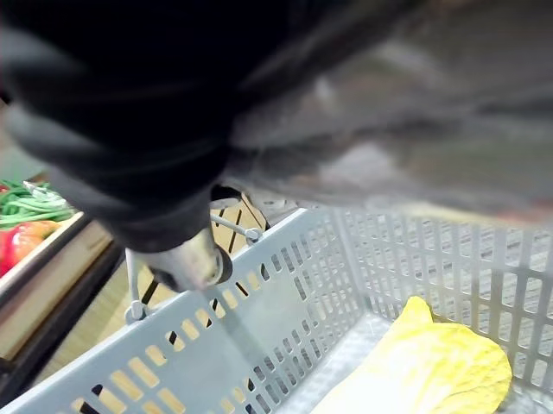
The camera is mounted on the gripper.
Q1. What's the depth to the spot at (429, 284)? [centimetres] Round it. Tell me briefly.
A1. The camera is 25 cm from the spot at (429, 284).

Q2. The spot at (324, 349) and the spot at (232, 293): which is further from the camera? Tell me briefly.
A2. The spot at (324, 349), I'd say.

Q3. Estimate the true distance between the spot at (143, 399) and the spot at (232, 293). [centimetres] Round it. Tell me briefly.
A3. Around 10 cm.

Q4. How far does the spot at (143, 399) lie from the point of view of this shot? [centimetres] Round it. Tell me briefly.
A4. The spot at (143, 399) sits about 19 cm away.

